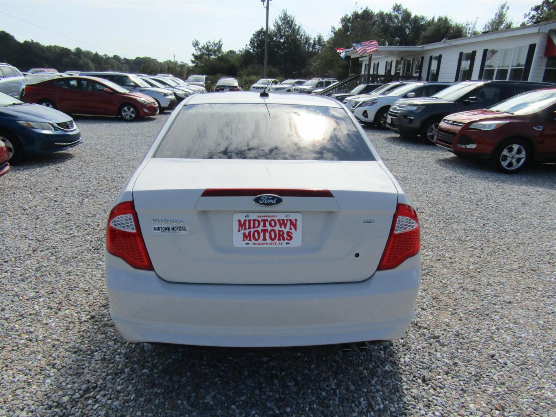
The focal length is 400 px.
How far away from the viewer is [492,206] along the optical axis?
226 inches

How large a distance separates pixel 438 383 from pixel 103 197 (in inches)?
195

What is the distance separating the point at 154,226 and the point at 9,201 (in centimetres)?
463

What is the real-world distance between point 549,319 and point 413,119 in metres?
8.50

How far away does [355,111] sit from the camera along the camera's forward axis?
1401cm

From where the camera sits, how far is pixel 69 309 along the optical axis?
2.99 metres

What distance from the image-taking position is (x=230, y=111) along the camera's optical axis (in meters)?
2.89

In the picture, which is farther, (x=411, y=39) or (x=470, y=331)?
(x=411, y=39)

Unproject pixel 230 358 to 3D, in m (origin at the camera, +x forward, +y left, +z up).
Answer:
(2.50, 0.30, -0.94)

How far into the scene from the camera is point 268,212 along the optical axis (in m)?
1.92

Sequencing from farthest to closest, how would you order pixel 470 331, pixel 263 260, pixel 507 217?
1. pixel 507 217
2. pixel 470 331
3. pixel 263 260

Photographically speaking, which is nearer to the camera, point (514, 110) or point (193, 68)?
point (514, 110)

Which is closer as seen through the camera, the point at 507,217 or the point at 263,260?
the point at 263,260

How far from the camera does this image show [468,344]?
2.73 m

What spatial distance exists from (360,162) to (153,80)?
2108 cm

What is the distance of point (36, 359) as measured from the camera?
96.7 inches

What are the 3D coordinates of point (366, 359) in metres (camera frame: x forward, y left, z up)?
(2.55, -0.57, -0.96)

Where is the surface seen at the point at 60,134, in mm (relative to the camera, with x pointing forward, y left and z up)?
(7695, 4192, 1417)

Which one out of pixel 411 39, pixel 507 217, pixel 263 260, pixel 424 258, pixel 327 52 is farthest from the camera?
pixel 411 39

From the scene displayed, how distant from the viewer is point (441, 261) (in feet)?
13.1

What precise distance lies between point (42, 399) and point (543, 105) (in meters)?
9.14

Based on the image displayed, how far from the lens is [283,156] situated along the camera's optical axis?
241 centimetres

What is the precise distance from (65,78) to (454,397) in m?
15.6
